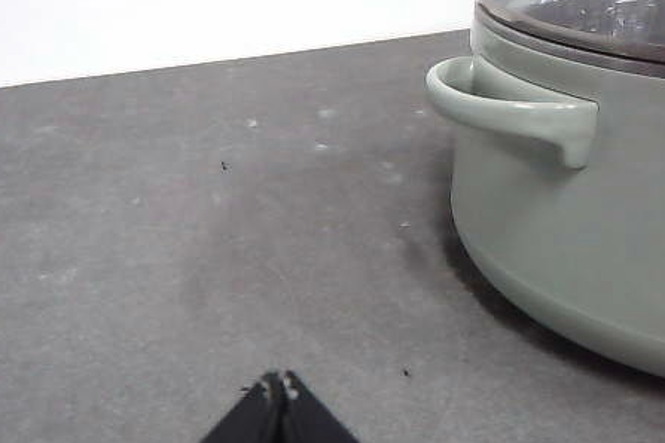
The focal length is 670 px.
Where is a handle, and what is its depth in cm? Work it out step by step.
Pixel: (557, 115)
Endpoints: (427, 73), (591, 139)
Apparent size = √((591 - 427)² + (139 - 73)²) = 177 px
True size ≈ 6.7 cm
Distance from the camera = focal length × true size / apparent size = 670 × 6.7 / 177 = 25.4 cm
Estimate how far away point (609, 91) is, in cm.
23.0
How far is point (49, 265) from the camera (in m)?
0.418
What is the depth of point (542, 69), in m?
0.252
